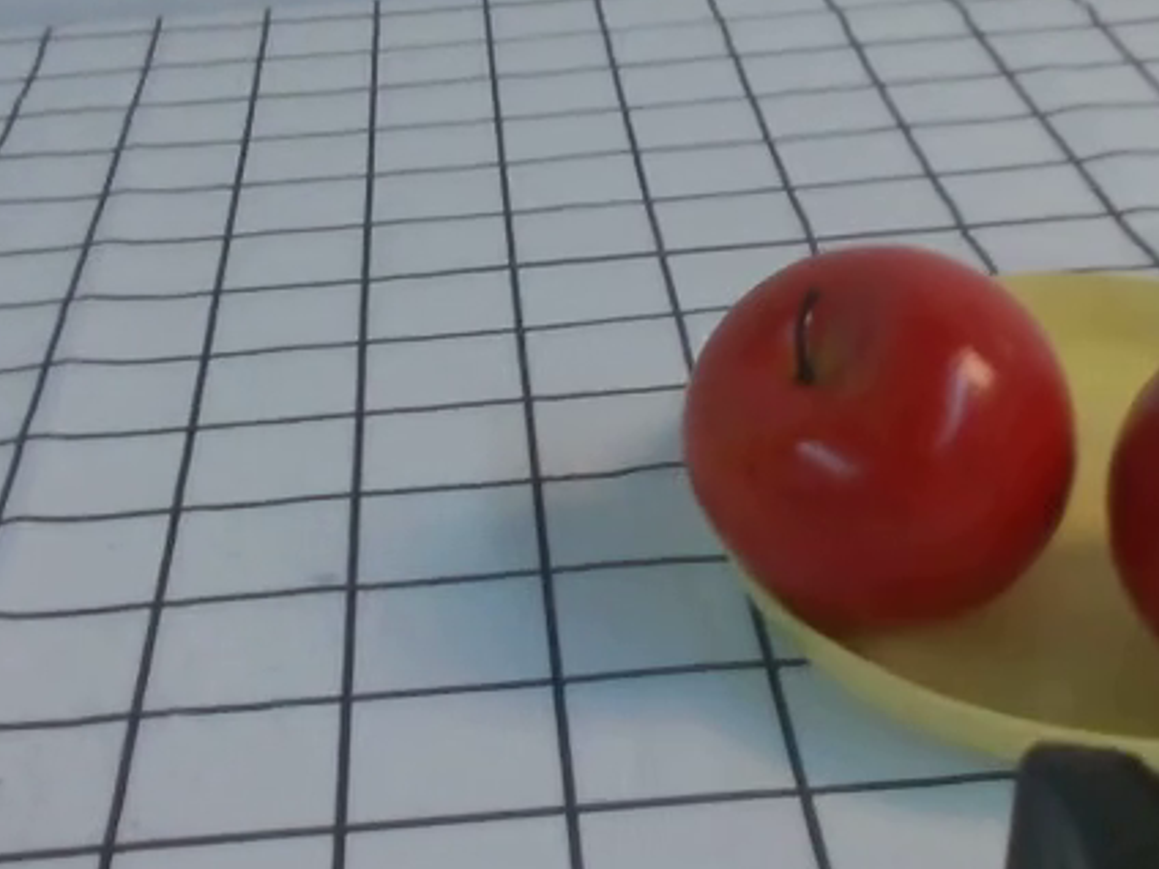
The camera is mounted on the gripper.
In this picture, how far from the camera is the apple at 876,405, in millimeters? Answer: 327 mm
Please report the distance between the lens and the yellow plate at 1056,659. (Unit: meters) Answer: 0.358 m
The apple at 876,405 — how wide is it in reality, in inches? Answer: 3.1 in
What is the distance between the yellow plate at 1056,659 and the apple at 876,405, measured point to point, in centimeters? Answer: 7.7 cm
